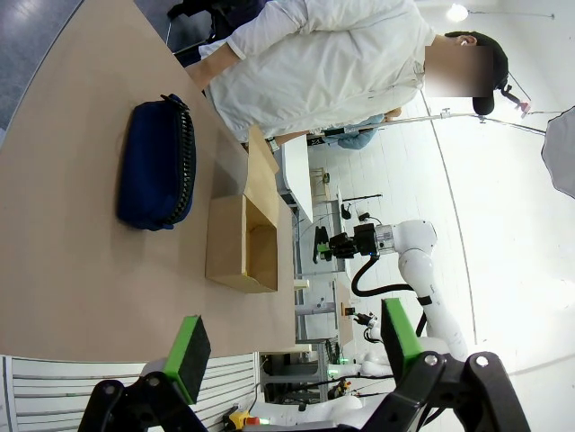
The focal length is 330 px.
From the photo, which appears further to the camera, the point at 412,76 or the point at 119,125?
the point at 412,76

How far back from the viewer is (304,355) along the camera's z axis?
8.849 ft

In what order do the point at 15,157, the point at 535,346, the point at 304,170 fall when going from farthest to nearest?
1. the point at 535,346
2. the point at 304,170
3. the point at 15,157

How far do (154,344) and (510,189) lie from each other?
4748mm

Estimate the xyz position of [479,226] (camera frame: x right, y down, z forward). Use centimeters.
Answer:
(256.4, 6.9, 386.1)

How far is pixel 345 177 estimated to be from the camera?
4.675m

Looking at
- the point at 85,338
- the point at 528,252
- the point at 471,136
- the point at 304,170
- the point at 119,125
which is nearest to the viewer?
the point at 85,338

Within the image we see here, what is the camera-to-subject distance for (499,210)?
3.806 meters

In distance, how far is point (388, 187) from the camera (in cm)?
443.8

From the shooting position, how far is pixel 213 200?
72.5 centimetres

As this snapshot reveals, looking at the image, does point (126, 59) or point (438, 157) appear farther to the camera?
point (438, 157)

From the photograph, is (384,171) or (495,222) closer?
(495,222)

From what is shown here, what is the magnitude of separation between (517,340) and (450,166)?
8.443ft

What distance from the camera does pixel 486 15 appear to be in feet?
13.418

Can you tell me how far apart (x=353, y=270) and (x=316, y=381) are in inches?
78.27

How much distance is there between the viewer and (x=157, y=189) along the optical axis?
0.453 meters

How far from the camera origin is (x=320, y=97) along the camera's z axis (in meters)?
0.864

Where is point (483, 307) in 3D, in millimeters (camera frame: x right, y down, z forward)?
(2499, 1099, 3549)

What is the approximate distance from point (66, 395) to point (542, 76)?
585.7 centimetres

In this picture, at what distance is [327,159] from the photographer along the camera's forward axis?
4842 millimetres

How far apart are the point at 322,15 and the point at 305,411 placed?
114.5 centimetres

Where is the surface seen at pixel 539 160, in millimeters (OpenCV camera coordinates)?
(3663, -882, 3695)

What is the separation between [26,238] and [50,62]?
0.736 feet
